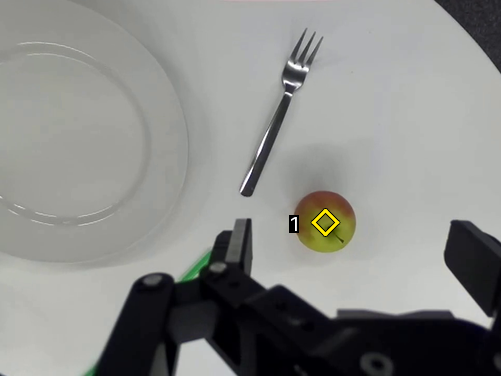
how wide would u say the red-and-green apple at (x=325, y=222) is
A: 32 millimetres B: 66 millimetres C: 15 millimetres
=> B
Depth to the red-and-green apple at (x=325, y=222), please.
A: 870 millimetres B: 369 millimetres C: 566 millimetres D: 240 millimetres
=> B
